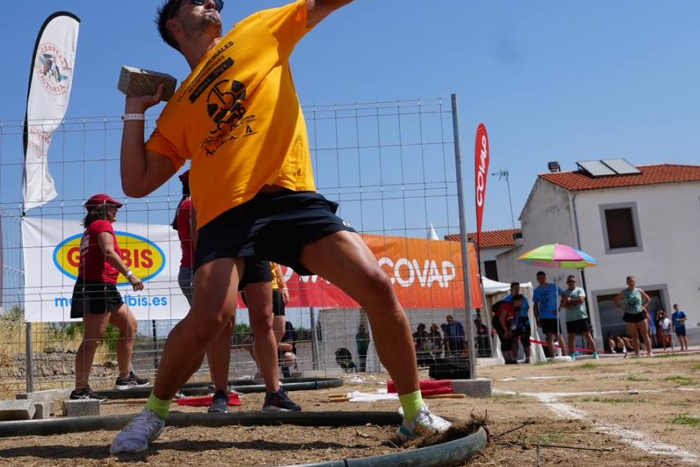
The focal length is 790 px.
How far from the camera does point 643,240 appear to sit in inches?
1316

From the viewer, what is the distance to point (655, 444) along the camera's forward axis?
3.39 metres

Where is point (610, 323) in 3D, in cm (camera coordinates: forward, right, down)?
(3288, 1086, 375)

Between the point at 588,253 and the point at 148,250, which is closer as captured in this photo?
the point at 148,250

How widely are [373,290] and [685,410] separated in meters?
2.80

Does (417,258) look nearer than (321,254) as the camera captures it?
No

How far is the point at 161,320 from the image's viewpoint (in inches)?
390

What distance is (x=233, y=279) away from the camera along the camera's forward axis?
310 cm

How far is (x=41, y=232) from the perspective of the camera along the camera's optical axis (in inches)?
334

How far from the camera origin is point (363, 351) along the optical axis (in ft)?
39.2

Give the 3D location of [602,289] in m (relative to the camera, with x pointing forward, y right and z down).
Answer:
(32.85, 10.52, 2.35)

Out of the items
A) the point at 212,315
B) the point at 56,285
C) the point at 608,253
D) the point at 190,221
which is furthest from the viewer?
the point at 608,253

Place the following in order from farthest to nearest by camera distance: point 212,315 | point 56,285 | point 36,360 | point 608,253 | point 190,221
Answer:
point 608,253
point 36,360
point 56,285
point 190,221
point 212,315

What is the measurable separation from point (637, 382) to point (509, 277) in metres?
35.0

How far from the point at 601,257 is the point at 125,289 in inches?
1076

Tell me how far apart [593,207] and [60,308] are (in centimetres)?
2863

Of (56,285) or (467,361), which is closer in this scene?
(467,361)

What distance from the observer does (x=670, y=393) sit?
20.3ft

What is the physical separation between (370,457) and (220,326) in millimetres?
837

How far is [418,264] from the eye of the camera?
9.43 metres

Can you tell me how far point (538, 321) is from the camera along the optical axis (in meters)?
17.8

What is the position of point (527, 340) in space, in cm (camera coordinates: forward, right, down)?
(1777, 400, 241)

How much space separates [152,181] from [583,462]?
2.05 m
